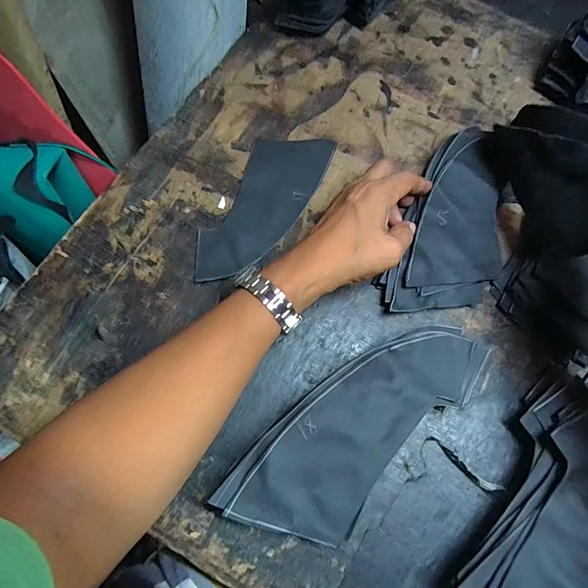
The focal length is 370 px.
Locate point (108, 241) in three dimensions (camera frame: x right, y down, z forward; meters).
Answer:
(-0.158, -0.045, 0.317)

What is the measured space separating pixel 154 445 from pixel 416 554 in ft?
0.65

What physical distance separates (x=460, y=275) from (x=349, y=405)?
142 millimetres

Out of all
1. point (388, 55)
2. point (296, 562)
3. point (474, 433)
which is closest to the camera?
point (296, 562)

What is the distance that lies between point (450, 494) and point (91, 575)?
9.39 inches

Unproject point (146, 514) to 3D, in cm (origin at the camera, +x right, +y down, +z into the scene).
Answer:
(-9.2, 13.7, 23.0)

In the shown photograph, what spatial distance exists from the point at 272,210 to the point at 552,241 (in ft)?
0.74

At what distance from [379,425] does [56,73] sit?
527 mm

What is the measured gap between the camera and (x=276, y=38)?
39.3cm

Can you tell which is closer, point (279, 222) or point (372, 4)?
point (279, 222)

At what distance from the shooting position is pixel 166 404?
0.22 metres

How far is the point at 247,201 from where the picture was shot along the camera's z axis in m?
0.33

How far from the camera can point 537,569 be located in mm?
233

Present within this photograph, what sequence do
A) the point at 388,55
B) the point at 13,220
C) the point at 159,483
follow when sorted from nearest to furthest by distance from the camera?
the point at 159,483 → the point at 388,55 → the point at 13,220

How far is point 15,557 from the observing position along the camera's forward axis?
164 millimetres

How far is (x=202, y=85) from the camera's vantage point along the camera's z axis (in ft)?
1.22

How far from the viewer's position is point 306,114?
36.7 centimetres

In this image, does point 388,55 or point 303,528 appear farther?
point 388,55

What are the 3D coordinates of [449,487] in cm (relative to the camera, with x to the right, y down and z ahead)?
(11.6, 14.4, 27.5)

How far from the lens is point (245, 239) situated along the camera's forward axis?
32.1cm

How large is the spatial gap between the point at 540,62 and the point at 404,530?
0.48 metres

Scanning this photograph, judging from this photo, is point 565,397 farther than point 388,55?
No

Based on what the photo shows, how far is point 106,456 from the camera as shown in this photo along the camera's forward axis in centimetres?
21.0
